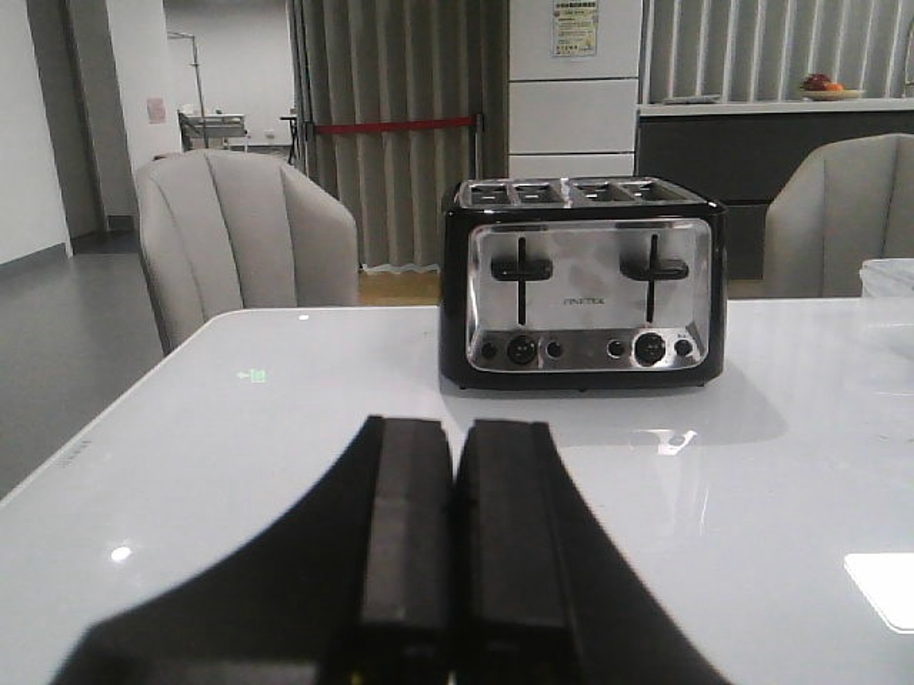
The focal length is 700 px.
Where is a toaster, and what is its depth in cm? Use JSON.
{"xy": [586, 281], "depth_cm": 62.2}
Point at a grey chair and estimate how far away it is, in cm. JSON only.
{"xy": [242, 241], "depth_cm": 162.0}
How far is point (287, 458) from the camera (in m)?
0.552
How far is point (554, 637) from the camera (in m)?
0.068
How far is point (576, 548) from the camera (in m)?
0.082
